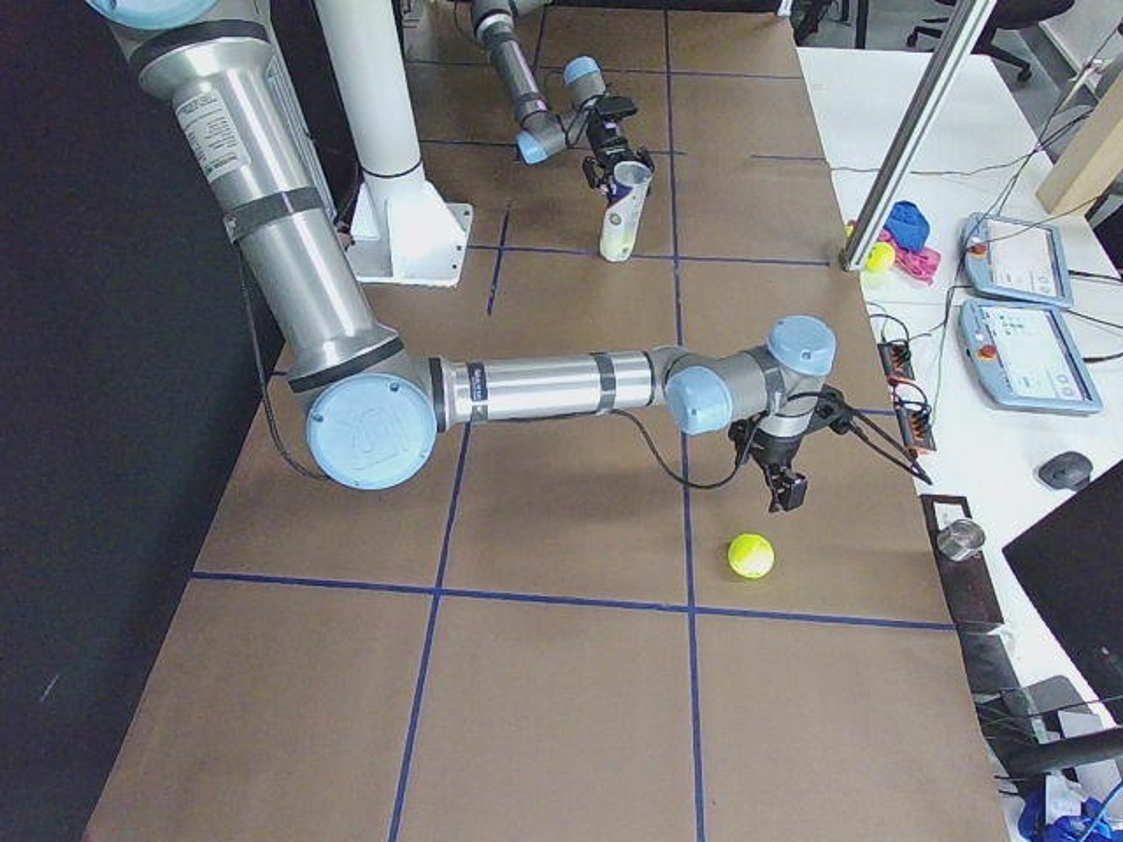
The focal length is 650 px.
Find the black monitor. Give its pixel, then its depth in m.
(1069, 563), 0.885 m
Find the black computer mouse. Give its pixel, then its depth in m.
(1064, 469), 1.240 m
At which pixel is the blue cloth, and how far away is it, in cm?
(908, 225), 167.1 cm
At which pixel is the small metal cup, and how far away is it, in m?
(960, 539), 1.087 m
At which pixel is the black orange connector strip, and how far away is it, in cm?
(915, 421), 128.7 cm
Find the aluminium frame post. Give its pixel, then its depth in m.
(955, 44), 1.037 m
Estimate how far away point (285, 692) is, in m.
0.939
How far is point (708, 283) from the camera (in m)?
1.426
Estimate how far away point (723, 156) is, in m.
1.698
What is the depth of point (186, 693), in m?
0.939
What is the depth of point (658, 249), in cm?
148.7
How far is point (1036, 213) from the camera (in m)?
1.727
